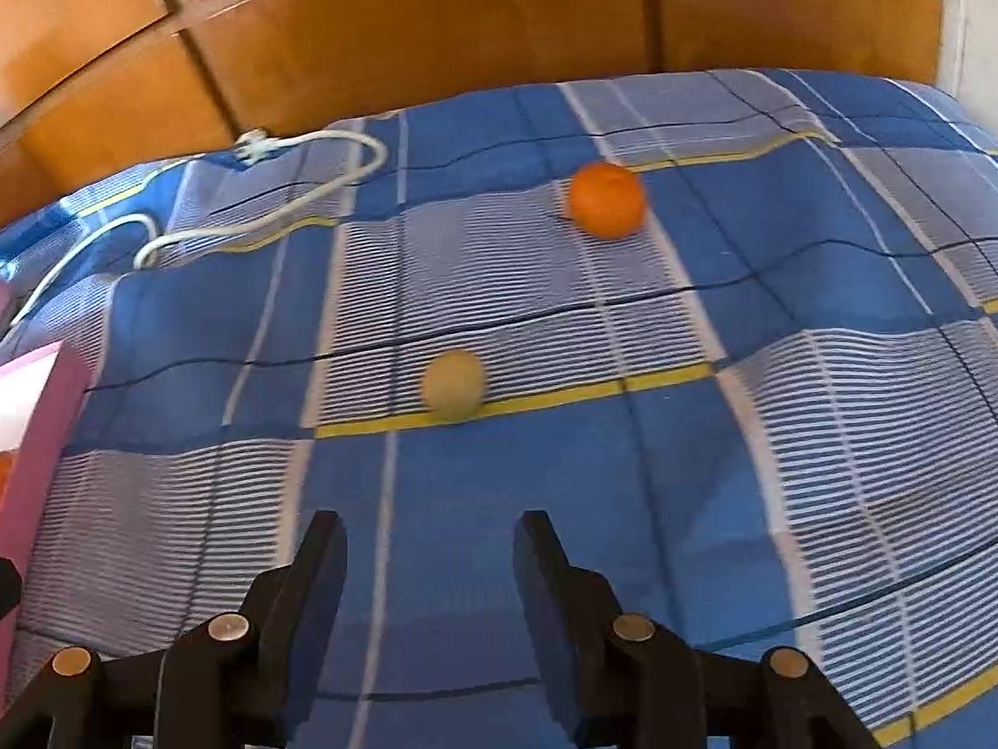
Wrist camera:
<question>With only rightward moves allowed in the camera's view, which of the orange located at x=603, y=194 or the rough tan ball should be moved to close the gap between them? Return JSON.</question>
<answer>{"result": "the rough tan ball"}</answer>
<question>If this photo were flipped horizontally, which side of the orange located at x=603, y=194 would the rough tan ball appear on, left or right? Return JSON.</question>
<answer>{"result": "right"}</answer>
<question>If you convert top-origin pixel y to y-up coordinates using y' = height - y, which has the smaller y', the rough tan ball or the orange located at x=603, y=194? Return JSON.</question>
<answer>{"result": "the rough tan ball"}</answer>
